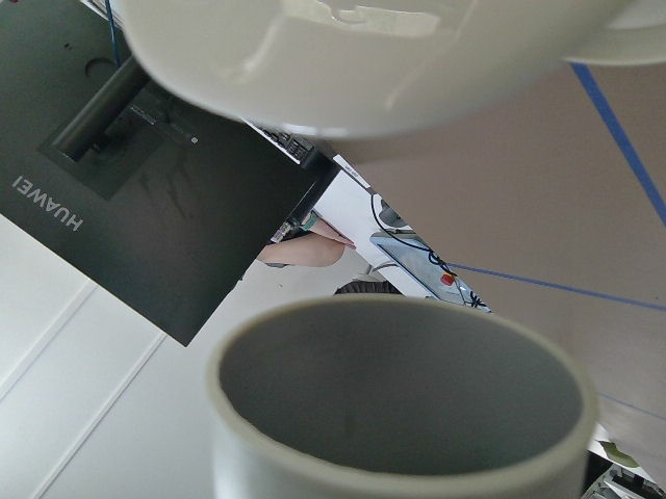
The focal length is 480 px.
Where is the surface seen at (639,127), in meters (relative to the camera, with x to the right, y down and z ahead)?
(0.216, -0.085, 0.339)

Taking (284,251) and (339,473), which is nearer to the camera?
(339,473)

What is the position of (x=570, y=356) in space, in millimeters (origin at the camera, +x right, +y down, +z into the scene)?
(411, 188, 835)

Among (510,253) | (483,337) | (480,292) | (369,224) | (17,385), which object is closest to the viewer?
(483,337)

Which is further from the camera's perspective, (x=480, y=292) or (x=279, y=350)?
(x=480, y=292)

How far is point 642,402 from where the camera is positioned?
2.674ft

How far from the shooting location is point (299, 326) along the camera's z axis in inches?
5.57

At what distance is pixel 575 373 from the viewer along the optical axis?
12.1 centimetres

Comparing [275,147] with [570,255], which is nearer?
[570,255]

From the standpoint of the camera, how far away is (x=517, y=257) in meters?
0.631

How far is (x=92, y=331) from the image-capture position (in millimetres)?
2313

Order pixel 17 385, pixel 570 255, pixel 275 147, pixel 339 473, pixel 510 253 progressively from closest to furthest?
pixel 339 473
pixel 570 255
pixel 510 253
pixel 275 147
pixel 17 385

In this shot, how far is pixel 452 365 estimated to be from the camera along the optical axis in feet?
0.464

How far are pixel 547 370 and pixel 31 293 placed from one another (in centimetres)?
254.0

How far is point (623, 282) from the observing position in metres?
0.525

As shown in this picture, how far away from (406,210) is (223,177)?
277 mm

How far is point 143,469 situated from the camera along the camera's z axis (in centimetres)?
245.1

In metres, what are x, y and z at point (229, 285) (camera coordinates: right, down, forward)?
(-0.150, 0.054, 0.688)

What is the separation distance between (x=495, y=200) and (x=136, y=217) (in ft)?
1.560

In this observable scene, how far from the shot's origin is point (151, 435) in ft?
8.071

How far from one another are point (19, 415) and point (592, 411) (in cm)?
268.6

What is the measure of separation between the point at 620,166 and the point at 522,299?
15.71 inches

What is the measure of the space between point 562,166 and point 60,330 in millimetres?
2404
